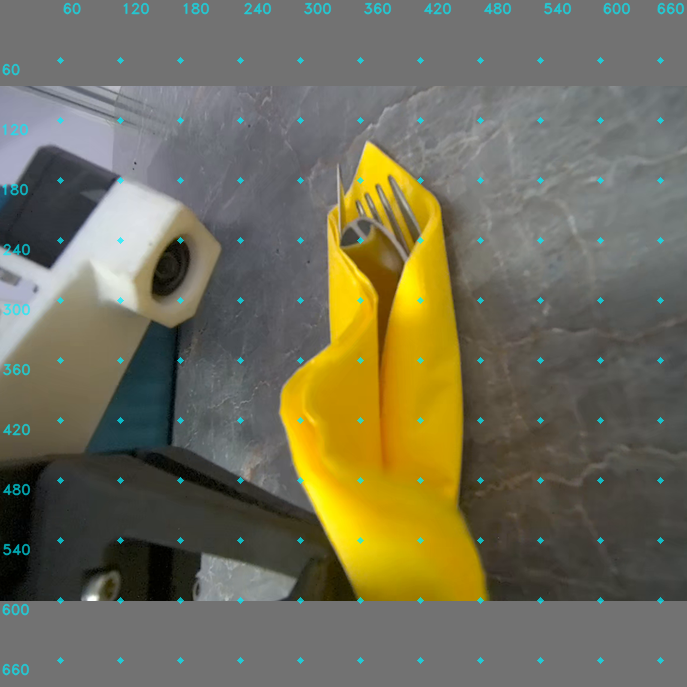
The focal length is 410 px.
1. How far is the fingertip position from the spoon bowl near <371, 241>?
0.084 m
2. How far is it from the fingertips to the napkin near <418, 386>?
0.043 m
